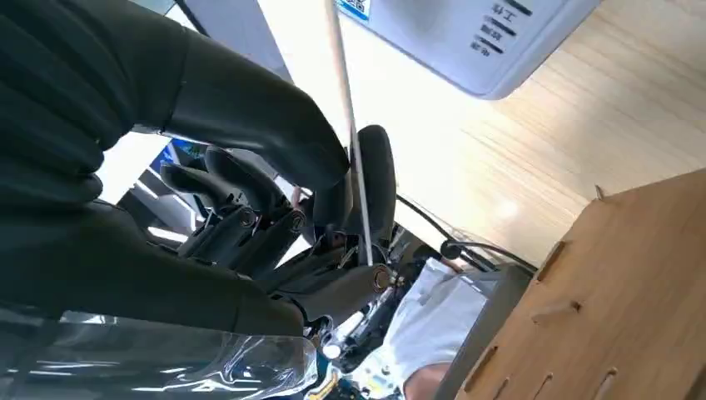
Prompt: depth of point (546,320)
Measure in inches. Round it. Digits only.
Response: 6

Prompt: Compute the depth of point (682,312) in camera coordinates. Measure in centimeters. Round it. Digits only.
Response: 9

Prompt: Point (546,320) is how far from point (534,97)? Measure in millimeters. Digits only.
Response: 93

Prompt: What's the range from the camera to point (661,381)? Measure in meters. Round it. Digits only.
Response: 0.09

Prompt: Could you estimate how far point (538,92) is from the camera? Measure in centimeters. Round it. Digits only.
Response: 14

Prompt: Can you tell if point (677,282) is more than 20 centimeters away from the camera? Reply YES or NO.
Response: NO

